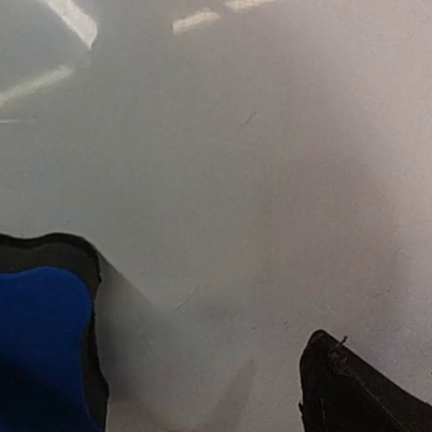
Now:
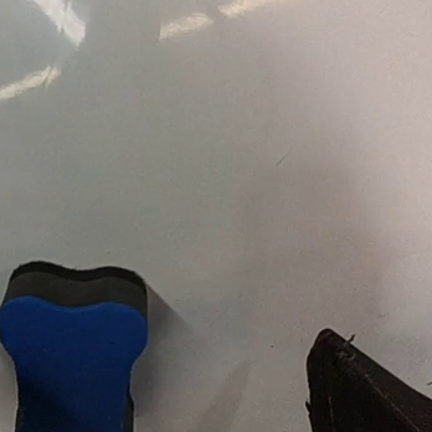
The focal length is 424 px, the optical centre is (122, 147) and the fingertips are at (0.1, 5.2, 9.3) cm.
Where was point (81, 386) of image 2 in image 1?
[30, 358]
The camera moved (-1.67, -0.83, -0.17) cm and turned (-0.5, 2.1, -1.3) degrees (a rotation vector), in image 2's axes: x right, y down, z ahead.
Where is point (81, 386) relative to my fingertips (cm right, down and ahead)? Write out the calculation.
Same point in image 1: (30, 358)
Lens distortion: significant, but it mostly cancels in the depth
With the camera's turn undone = (30, 358) rotated by (0.5, -2.1, 1.3) degrees = (9, 353)
Disparity in x = 9 - 81 = -72 px
Pixels from centre = 9 - 122 = -113 px
Depth = (focal length * move right - pixels from centre * move ahead) / disparity = (424 * (-1.67) - (-113) * (-0.17)) / (-72) = (-708.08 - 19.21) / (-72) = -727.29 / (-72) = 10.1 cm
Right of the camera: about -1.1 cm
Down from the camera: about 6.4 cm
Offset = (right, down, depth) - fingertips = (-1.1, 6.4, 10.1) - (0.1, 5.2, 9.3) = (-1.2, 1.2, 0.8) cm
Is that point where the fingertips would close? maybe
